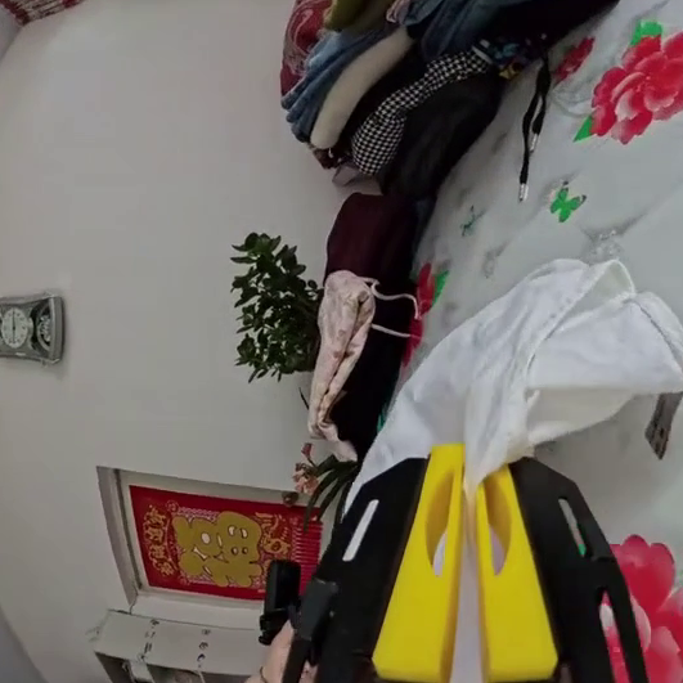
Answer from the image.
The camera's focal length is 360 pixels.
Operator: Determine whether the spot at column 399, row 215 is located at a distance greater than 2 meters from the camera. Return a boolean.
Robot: False
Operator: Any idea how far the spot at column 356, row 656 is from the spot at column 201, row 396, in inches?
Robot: I get 85.9 inches.
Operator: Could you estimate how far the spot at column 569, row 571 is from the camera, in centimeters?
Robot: About 5.3 centimeters from the camera.
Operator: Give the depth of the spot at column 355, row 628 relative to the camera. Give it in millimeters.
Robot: Estimated at 55 millimeters.
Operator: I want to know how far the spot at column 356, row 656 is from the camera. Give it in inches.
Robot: 1.9 inches.
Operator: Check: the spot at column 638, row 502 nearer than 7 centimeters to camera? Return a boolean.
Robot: False
